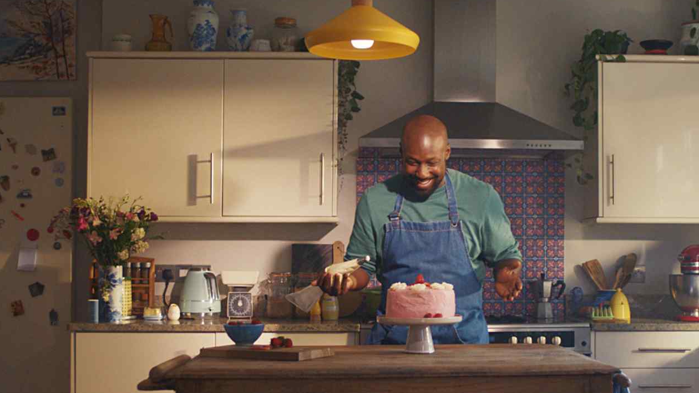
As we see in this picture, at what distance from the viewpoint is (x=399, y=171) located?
4498mm

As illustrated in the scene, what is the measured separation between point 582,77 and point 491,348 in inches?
83.0

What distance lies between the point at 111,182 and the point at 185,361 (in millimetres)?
2035

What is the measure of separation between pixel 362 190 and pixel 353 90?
501 millimetres

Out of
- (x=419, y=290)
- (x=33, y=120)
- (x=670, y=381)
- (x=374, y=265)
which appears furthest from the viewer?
(x=33, y=120)

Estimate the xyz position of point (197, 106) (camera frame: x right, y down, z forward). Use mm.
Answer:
(-715, -425, 4237)

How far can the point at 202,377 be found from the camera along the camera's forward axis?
215cm

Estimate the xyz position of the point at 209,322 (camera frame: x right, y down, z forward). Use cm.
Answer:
(-63, 57, 398)

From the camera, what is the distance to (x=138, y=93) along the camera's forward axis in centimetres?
425

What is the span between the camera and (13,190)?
4515mm

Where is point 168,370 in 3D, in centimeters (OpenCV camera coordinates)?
(-45, 43, 221)

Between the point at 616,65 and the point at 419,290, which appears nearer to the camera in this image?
the point at 419,290

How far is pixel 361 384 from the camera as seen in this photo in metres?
2.16

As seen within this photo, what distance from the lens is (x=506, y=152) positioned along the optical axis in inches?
167

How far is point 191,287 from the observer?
414 cm

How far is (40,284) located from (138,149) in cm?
88

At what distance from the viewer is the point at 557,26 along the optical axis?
15.0ft

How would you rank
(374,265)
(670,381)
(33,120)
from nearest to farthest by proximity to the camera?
(374,265) < (670,381) < (33,120)

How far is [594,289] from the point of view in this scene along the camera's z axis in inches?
176

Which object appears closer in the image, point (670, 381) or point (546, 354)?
point (546, 354)

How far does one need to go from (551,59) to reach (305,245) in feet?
5.17

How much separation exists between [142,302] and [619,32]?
8.69 ft

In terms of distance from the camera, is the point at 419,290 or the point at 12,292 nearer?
the point at 419,290
